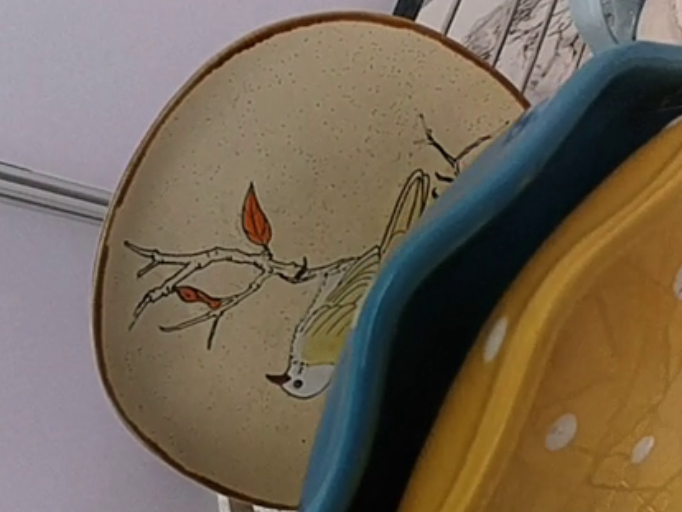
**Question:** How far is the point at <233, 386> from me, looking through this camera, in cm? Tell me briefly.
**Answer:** Roughly 19.9 cm.

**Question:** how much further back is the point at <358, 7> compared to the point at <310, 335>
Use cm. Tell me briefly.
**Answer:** by 21.2 cm

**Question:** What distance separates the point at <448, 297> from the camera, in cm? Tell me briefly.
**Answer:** Approximately 7.4 cm.

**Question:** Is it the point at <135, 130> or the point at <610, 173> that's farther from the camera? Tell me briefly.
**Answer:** The point at <135, 130> is further.

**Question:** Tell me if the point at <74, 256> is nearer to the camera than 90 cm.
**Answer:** Yes

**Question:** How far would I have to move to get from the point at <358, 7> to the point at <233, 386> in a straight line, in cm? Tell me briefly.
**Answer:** Just about 33.5 cm.

